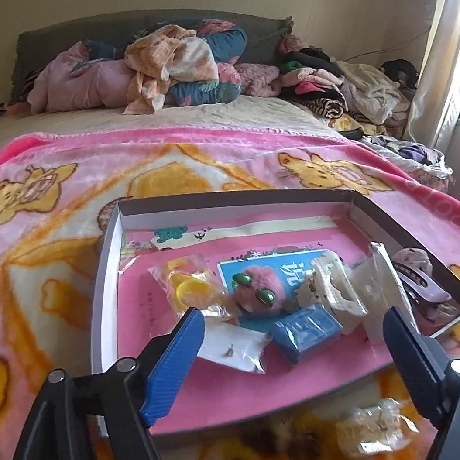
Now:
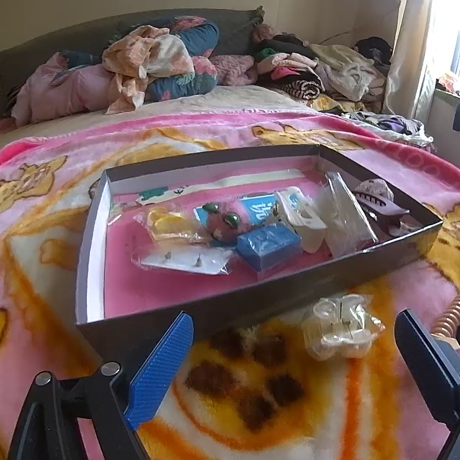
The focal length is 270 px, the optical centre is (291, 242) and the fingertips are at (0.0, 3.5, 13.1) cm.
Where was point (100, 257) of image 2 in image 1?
[112, 316]
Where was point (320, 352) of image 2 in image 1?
[353, 453]
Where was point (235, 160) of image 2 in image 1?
[263, 202]
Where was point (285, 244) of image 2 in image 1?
[326, 335]
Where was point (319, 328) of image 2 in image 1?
[355, 433]
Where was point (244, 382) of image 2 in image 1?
out of view
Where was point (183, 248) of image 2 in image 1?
[211, 328]
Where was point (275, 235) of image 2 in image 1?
[314, 322]
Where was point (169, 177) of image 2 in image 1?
[189, 216]
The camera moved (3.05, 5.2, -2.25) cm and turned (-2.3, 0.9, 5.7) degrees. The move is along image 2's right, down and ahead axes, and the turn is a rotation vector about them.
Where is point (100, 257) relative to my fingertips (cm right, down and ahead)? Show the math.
Match in image 1: (112, 316)
Lens distortion: too large to triangulate
Estimated depth ~ 18.1 cm
Right of the camera ~ -15.7 cm
Down from the camera ~ 1.2 cm
Offset = (right, down, depth) - fingertips = (-15.7, 1.2, 18.1) - (0.0, 3.5, 13.1) = (-15.7, -2.3, 5.0) cm
Would closing now pinch that exact spot? no
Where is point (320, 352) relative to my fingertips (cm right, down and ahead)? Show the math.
Match in image 1: (353, 453)
Lens distortion: too large to triangulate
Estimated depth ~ 15.0 cm
Right of the camera ~ 1.7 cm
Down from the camera ~ 6.5 cm
Offset = (right, down, depth) - fingertips = (1.7, 6.5, 15.0) - (0.0, 3.5, 13.1) = (1.7, 3.0, 1.9) cm
Would closing now pinch that exact spot? no
